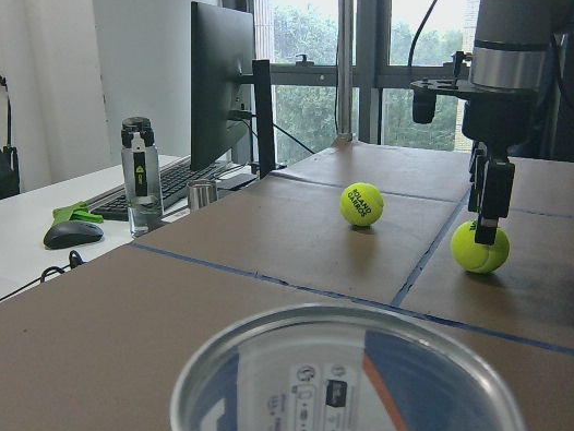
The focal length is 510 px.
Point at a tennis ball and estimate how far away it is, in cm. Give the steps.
Location: (362, 204)
Endpoints: (362, 182), (362, 226)
Span in the image = 226 - 182 = 44 px
Real span: about 6.7 cm
Depth = focal length * real span / span in the image = 510 * 6.7 / 44 = 77.7 cm
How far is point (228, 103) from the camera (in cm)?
115.2
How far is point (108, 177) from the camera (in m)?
1.443
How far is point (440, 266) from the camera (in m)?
0.652
